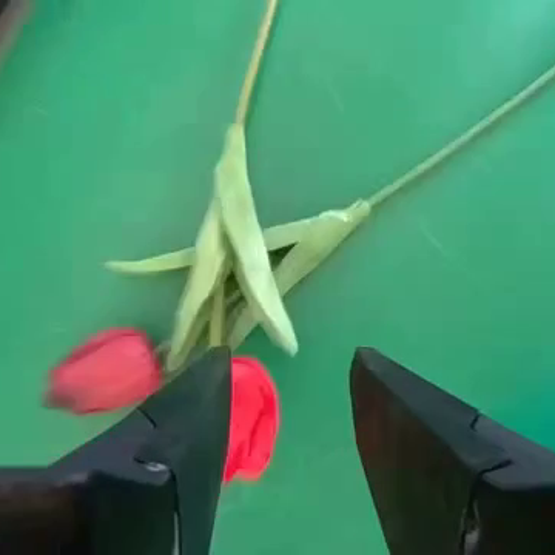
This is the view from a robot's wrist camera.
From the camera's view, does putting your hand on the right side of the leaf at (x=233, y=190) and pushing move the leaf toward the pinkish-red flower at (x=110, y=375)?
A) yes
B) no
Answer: A)
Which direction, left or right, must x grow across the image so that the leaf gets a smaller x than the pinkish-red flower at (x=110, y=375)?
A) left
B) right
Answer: A)
